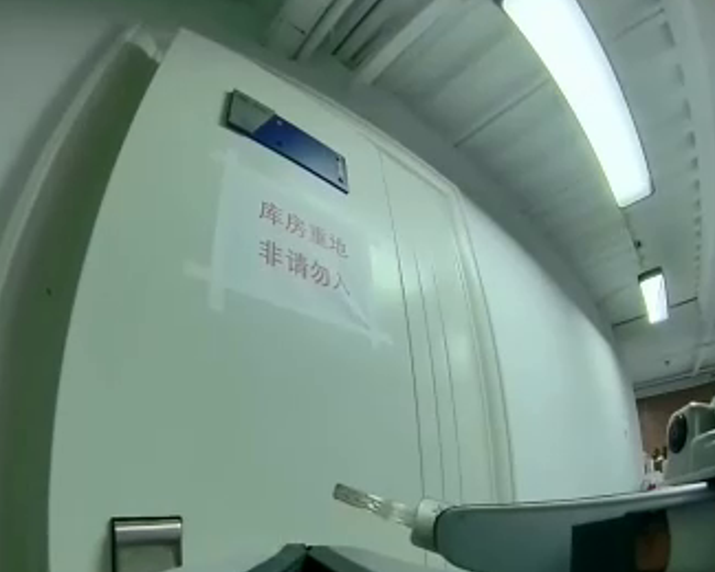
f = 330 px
please estimate depth for the spot at pixel (53, 408)
In cm, please. Just the number.
=> 21.3
Please report the distance between the lens and the lock plate near (146, 546). In cm, please. Just the number.
=> 19.9
Can you tell how far the spot at pixel (575, 324) is from the camera (cm)? Just the number.
=> 184.3
what depth is the spot at pixel (370, 122) at
In cm, please. Just the number.
=> 100.1
For the spot at pixel (205, 403) and the spot at pixel (58, 126), whose distance to the camera is larger?
=> spot at pixel (58, 126)
Assess if the spot at pixel (408, 366) is at a larger distance from the camera than the spot at pixel (122, 447). (yes/no)
=> Yes.
In the actual world, the lock plate near (146, 546) is how far from the spot at pixel (205, 403) (cm)? Just the number.
=> 16.3
In three-dimensional space, how far apart are the spot at pixel (370, 122) and the spot at pixel (575, 324) (cm)? Just the number.
=> 162.6
